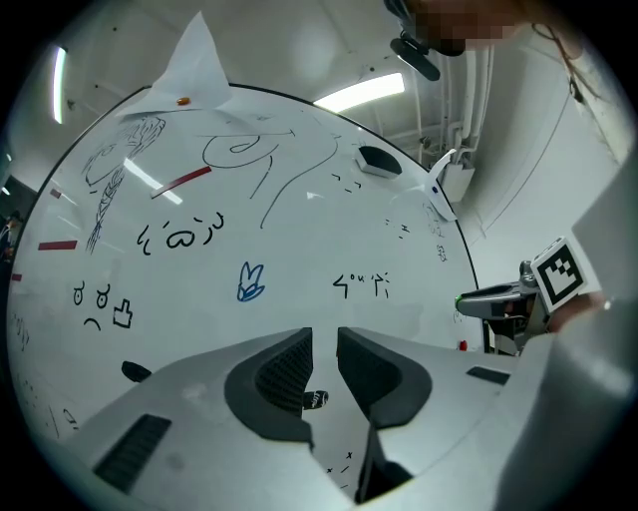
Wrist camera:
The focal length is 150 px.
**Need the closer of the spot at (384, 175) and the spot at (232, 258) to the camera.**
The spot at (232, 258) is closest.

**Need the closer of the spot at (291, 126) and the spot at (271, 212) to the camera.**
The spot at (271, 212) is closest.

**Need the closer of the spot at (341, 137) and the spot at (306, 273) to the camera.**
The spot at (306, 273) is closest.

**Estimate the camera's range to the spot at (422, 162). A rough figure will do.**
The camera is 1831 mm from the spot at (422, 162).

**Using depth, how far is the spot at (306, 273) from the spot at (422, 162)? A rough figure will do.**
Approximately 2702 mm.

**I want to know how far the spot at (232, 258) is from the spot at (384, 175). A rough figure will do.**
approx 334 mm

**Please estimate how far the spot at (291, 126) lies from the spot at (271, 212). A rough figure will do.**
Roughly 224 mm in a straight line.

